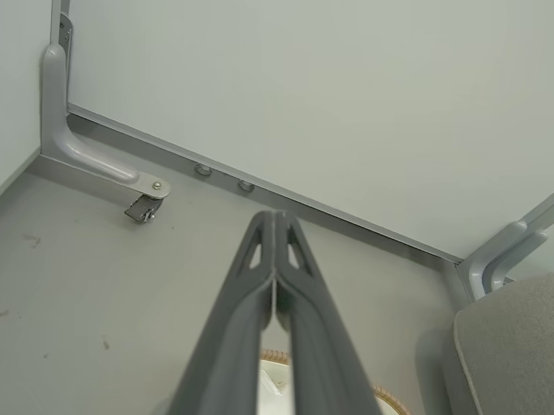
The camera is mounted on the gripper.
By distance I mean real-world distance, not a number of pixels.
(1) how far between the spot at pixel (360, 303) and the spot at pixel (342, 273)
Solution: 7.4cm.
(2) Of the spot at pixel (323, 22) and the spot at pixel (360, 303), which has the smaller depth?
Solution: The spot at pixel (323, 22).
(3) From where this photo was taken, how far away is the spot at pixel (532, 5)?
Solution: 51.1cm.
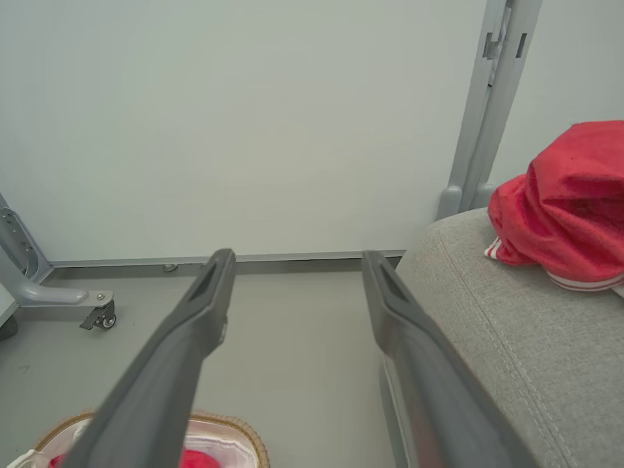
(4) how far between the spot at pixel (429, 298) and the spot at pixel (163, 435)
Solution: 31.8cm.
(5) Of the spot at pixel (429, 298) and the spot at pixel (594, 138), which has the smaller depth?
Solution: The spot at pixel (594, 138).
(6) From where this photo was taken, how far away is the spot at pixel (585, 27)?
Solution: 50.5cm.
